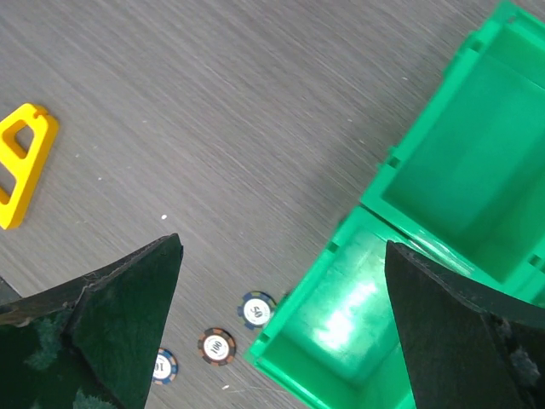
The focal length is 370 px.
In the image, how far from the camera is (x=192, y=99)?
1.173 feet

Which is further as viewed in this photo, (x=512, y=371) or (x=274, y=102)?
(x=274, y=102)

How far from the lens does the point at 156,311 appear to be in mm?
127

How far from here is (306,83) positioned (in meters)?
0.332

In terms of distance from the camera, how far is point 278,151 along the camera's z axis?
0.344m

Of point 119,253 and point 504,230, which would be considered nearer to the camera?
point 504,230

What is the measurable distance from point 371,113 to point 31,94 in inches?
13.84

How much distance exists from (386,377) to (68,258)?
1.135 ft

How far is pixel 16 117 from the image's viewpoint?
38.4 centimetres

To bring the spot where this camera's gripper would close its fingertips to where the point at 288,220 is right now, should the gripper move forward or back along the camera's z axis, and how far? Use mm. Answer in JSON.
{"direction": "forward", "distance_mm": 200}

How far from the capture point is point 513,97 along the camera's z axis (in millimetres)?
293

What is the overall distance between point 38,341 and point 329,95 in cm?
30.3

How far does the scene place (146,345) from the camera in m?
0.118

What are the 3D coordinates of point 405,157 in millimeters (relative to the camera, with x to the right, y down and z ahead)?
(90, -32, 245)

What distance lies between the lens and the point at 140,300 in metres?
0.113

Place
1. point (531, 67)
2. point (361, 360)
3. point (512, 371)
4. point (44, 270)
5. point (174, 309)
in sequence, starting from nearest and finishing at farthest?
point (512, 371) < point (531, 67) < point (361, 360) < point (174, 309) < point (44, 270)

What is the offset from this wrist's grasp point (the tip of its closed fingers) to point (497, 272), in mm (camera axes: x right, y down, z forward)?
(155, 30, 102)

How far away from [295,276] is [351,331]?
0.074 metres

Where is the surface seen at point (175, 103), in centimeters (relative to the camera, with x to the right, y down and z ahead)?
(-9.4, -9.8, 36.2)

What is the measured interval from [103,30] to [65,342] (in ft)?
1.241

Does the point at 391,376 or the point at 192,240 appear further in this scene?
the point at 192,240

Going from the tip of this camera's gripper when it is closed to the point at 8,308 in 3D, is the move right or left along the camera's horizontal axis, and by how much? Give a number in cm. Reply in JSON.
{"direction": "left", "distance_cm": 6.1}

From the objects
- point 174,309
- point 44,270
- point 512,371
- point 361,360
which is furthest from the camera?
point 44,270

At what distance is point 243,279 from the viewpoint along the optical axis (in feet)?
1.198

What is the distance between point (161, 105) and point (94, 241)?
16.2 centimetres

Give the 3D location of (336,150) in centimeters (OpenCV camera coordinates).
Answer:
(5.9, -4.9, 33.2)

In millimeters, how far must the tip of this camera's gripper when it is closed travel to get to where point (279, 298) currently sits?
223
